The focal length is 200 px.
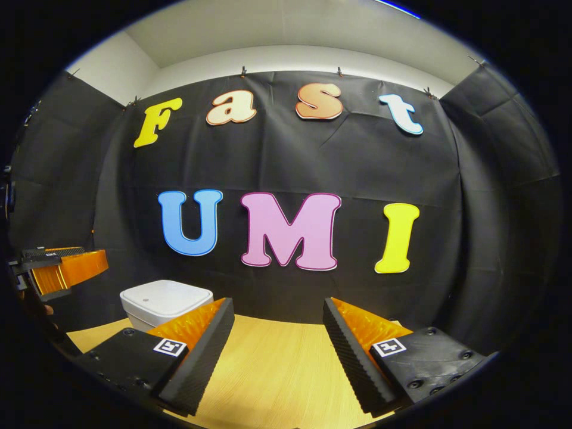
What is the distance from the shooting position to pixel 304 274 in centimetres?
68.6

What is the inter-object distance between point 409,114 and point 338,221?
27.92 inches

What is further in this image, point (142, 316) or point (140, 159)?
point (140, 159)

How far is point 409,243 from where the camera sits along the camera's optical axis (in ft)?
2.152

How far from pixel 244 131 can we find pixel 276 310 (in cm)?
86.2

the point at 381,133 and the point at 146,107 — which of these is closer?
the point at 381,133

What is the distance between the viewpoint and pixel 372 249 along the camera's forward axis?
26.29 inches

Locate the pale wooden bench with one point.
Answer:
(277, 369)

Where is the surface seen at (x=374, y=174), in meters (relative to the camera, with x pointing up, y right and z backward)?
(0.176, 0.341, -0.662)

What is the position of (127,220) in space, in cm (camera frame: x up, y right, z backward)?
(-2.7, -75.2, -67.8)

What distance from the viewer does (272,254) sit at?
2.252 feet

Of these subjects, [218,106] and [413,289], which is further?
[218,106]

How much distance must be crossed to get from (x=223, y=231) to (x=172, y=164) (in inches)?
16.56

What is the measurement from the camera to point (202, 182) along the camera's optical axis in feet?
2.311

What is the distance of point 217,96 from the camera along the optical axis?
725 millimetres

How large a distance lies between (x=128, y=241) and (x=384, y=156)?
4.005ft

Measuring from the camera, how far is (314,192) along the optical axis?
672mm

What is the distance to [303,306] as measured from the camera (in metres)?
0.696
